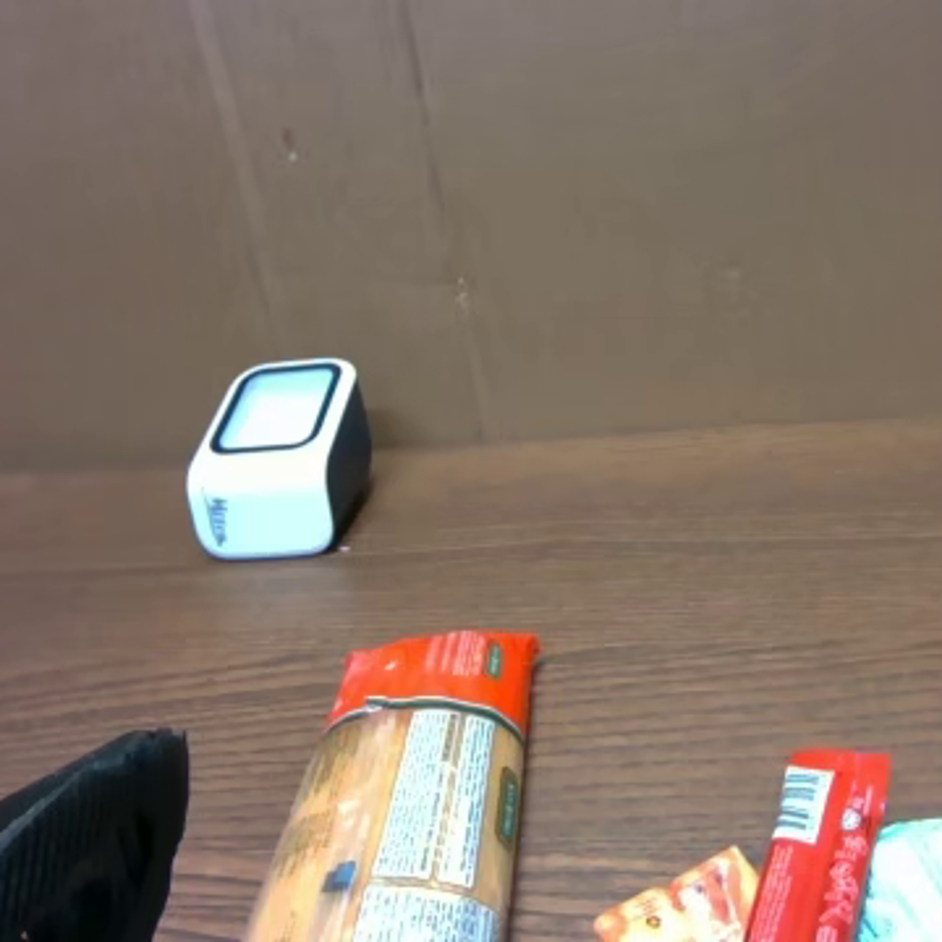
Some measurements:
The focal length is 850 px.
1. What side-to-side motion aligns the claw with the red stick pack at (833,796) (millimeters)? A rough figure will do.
right 75
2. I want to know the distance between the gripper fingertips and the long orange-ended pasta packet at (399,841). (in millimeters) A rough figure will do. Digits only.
210
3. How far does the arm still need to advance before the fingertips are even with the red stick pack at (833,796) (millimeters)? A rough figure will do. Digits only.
132
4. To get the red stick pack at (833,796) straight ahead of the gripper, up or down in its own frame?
down
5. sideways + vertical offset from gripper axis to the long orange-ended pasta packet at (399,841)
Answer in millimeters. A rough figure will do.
left 65, then down 154
